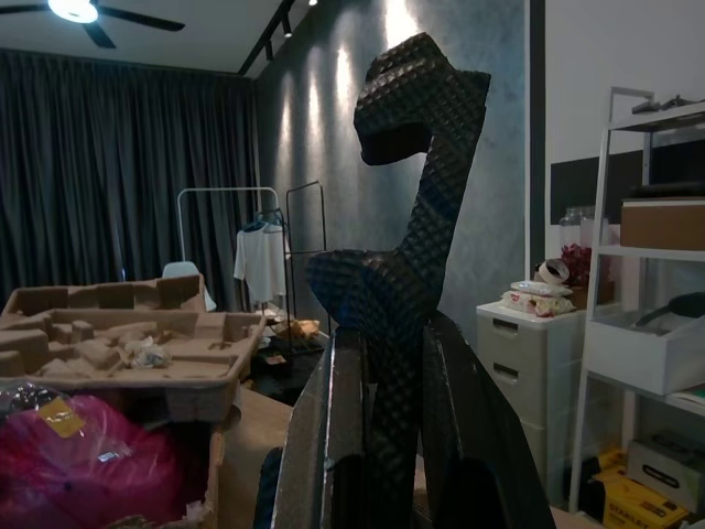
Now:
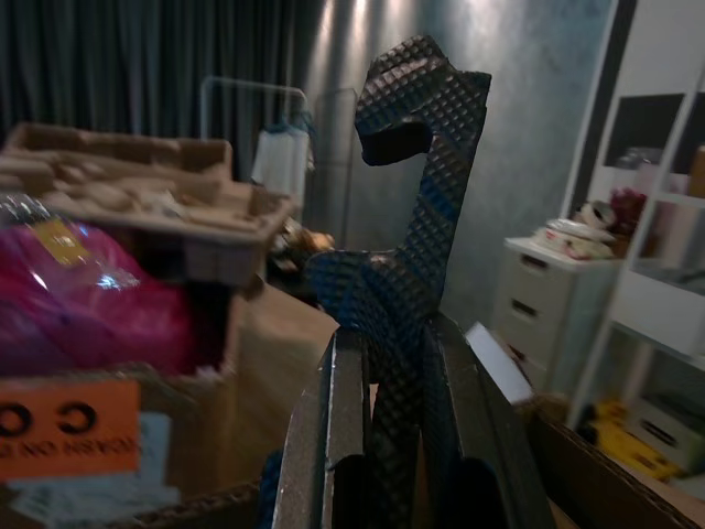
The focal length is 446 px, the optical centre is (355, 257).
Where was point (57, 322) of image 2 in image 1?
[62, 489]
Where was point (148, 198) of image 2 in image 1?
[132, 347]
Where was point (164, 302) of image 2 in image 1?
[152, 449]
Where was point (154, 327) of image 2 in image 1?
[145, 476]
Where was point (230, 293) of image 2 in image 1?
[210, 429]
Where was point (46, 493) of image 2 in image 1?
out of view
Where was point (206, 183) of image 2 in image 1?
[184, 316]
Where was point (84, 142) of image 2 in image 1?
[71, 296]
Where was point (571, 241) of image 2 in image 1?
[534, 301]
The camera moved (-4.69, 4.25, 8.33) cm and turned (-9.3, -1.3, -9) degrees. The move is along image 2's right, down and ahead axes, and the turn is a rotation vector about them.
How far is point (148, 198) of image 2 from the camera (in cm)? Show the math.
Same point in image 1: (132, 347)
Lens distortion: small
With the camera's turn undone = (132, 347) rotated by (9.3, 1.3, 9) degrees = (142, 239)
Disparity in y = 239 - 198 = 41 px
Pixels from centre = 239 - 257 = -18 px
Depth = (focal length * move down - pixels from centre * move ahead) / disparity = (446 * 4.25 - (-18) * 8.33) / 41 = (1895.5 - (-149.94)) / 41 = 2045.44 / 41 = 49.9 cm
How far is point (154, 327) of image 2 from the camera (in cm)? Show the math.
Same point in image 1: (145, 476)
Lens distortion: small
With the camera's turn undone = (145, 476) rotated by (9.3, 1.3, 9) degrees = (145, 359)
Disparity in y = 359 - 327 = 32 px
Pixels from centre = 359 - 257 = 102 px
Depth = (focal length * move down - pixels from centre * move ahead) / disparity = (446 * 4.25 - 102 * 8.33) / 32 = (1895.5 - 849.66) / 32 = 1045.84 / 32 = 32.7 cm
